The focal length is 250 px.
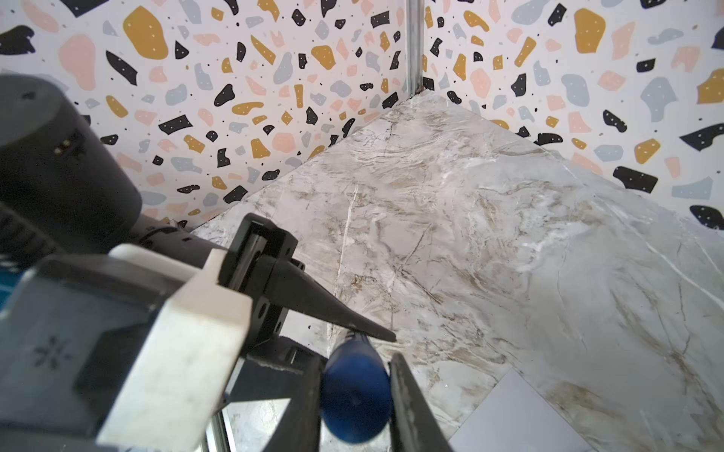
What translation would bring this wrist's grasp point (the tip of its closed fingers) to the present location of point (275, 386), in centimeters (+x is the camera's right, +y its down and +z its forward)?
(-4.0, 2.7, 3.4)

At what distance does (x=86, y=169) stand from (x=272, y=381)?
0.12 metres

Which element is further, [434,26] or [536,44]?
[434,26]

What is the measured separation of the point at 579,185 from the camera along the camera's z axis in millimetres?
452

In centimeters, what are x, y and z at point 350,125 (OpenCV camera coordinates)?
(-1.7, -26.3, 72.3)

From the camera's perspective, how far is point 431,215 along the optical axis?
475 mm

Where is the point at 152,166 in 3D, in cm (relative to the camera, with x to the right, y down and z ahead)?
(-42.1, -11.0, 52.3)

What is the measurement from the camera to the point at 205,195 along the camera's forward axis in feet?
2.02

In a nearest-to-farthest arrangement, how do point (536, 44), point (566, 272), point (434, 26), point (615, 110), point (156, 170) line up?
point (566, 272) → point (615, 110) → point (536, 44) → point (156, 170) → point (434, 26)

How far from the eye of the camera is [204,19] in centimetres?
44.2

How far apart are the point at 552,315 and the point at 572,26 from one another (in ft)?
1.39

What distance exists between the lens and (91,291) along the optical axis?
0.06 metres

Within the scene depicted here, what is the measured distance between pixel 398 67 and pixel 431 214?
0.45 m

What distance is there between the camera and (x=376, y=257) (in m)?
0.45

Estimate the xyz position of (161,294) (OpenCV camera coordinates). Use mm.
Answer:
(-48, 16, 62)

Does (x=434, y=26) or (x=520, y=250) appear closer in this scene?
(x=520, y=250)

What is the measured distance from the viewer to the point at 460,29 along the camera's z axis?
1.839 feet

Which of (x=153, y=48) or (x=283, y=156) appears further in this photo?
(x=283, y=156)

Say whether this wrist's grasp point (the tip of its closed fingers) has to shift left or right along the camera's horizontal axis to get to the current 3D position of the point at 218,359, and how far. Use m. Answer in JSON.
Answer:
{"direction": "left", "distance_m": 0.033}

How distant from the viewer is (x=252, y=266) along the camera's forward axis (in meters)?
0.14

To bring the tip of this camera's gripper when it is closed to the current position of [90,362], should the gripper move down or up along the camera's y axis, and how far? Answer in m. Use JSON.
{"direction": "up", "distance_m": 0.023}

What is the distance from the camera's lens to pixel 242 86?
0.53 metres

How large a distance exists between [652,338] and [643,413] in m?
0.09

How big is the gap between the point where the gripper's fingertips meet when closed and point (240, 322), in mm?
47

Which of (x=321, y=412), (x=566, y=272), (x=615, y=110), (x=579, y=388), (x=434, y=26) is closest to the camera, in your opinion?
(x=321, y=412)

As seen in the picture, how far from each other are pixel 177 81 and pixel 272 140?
0.21 metres

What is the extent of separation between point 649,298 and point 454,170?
1.078ft
